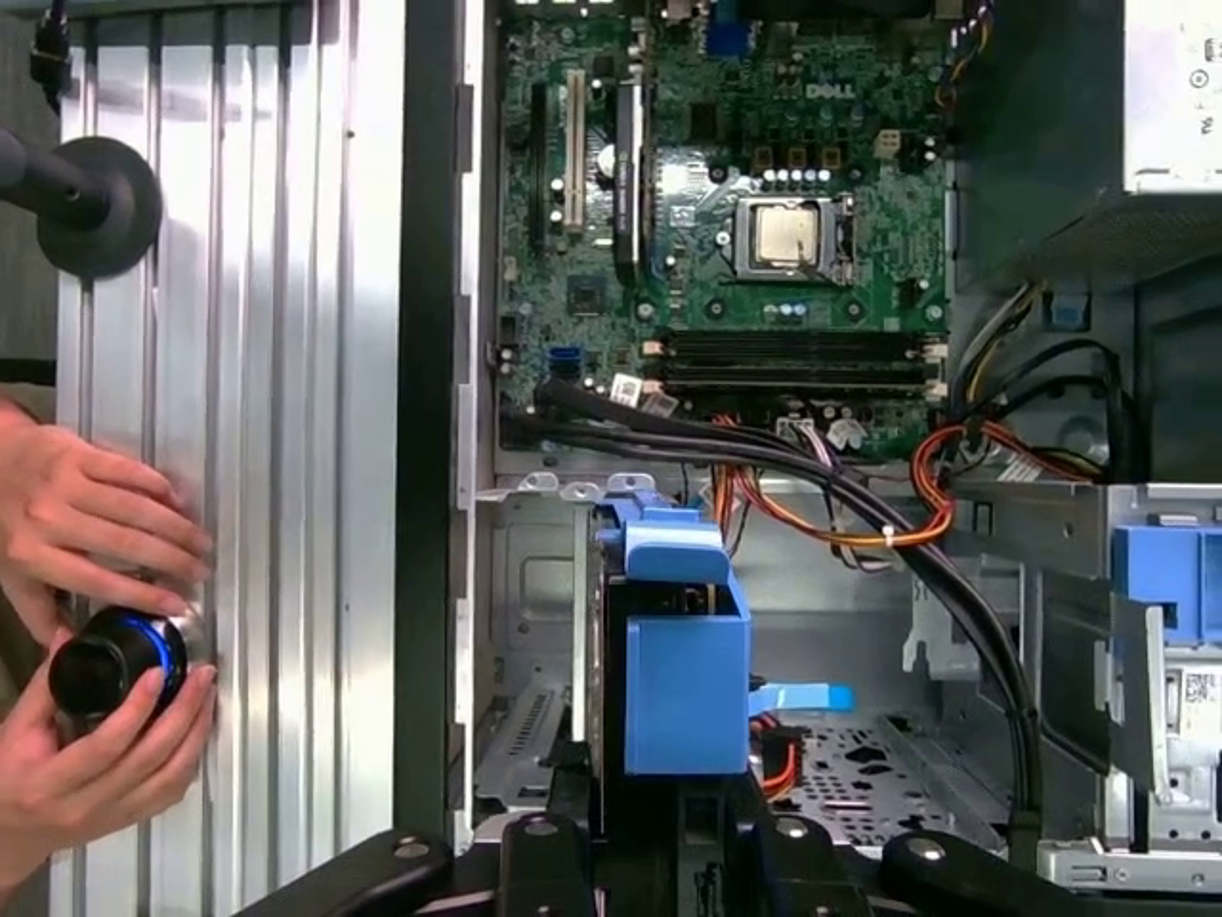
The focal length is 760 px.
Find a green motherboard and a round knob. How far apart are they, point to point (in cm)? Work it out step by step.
Green motherboard: at (722, 190), depth: about 41.2 cm
Round knob: at (121, 644), depth: about 40.4 cm
Offset across the image: about 40.9 cm
Depth offset = 41.2 - 40.4 = 0.8 cm
Distance = sqrt(offset across the image^2 + depth offset^2) = sqrt(40.9^2 + 0.8^2) = 40.9 cm
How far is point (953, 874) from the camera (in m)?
0.099
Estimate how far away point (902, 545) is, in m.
0.330
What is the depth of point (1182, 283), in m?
0.375
